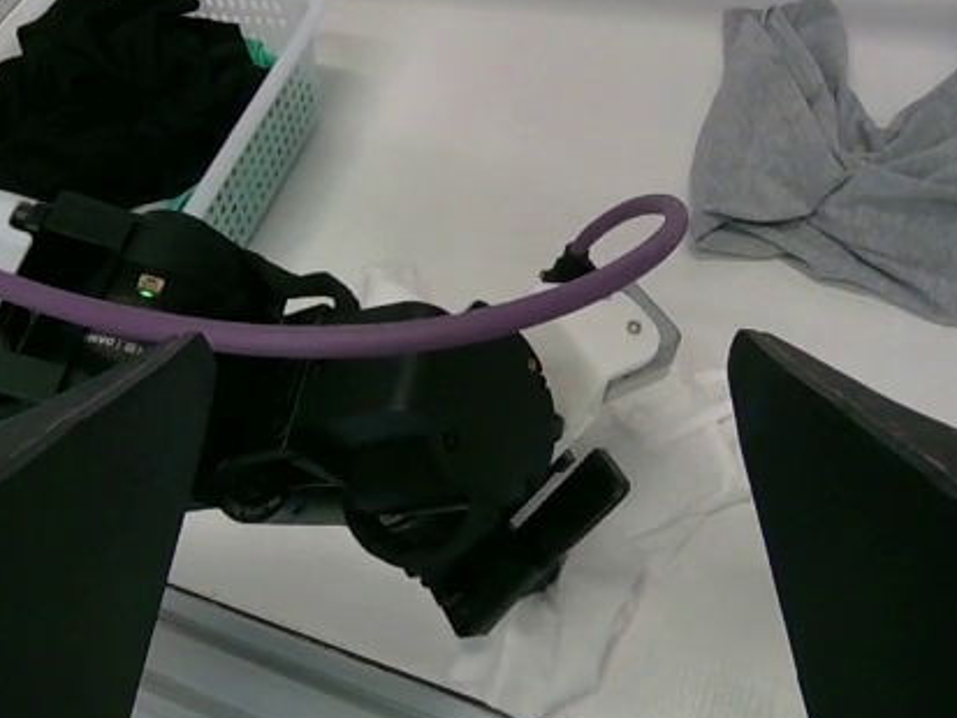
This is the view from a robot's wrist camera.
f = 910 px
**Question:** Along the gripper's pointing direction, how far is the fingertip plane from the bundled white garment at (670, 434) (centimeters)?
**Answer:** About 15.3cm.

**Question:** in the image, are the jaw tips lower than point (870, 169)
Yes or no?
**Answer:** Yes.

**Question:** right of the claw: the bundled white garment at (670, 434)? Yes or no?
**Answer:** Yes.

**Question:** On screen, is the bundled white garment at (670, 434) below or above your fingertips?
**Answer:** Below.

